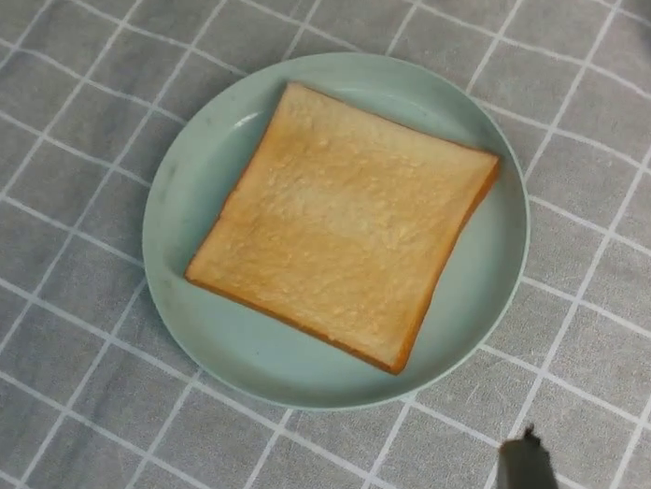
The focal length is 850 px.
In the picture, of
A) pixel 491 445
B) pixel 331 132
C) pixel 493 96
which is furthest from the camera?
pixel 493 96

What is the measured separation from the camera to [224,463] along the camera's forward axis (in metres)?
0.389

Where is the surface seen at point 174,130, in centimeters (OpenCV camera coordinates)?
(-8.0, -6.0, 45.7)

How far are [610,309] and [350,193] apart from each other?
0.133m

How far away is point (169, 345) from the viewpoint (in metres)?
0.413

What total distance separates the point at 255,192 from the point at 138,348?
96 millimetres

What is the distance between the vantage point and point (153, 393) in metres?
0.405

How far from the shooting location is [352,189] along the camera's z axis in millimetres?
396

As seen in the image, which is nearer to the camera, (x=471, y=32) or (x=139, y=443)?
(x=139, y=443)

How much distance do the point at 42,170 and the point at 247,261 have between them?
0.139m

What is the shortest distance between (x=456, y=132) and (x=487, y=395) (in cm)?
13.6

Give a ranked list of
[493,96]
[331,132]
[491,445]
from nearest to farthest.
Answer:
1. [491,445]
2. [331,132]
3. [493,96]

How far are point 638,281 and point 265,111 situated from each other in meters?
0.206

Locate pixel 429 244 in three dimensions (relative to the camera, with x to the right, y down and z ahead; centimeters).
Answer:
(4.8, 0.0, 38.9)

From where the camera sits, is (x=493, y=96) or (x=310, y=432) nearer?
(x=310, y=432)

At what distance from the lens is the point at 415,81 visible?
1.436 feet

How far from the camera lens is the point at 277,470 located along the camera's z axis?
1.264ft

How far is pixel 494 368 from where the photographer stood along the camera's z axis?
39.0cm

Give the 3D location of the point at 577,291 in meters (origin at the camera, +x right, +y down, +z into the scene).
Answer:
(0.119, 0.022, 0.398)

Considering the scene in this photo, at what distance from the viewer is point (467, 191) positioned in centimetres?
40.0

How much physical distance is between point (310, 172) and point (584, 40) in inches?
6.56

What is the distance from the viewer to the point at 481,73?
0.450 metres
